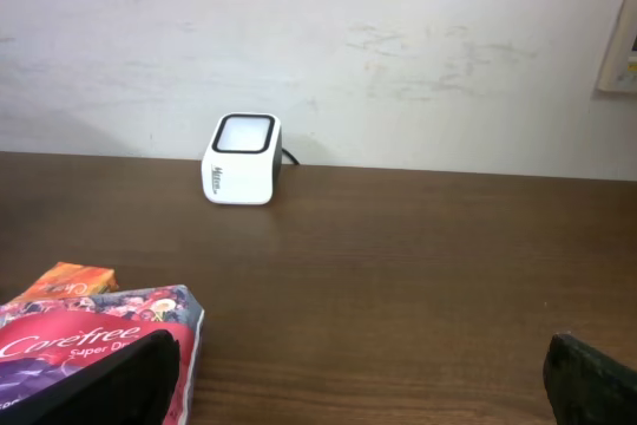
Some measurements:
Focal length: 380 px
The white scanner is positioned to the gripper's left.
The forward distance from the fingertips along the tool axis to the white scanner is 389 millimeters.
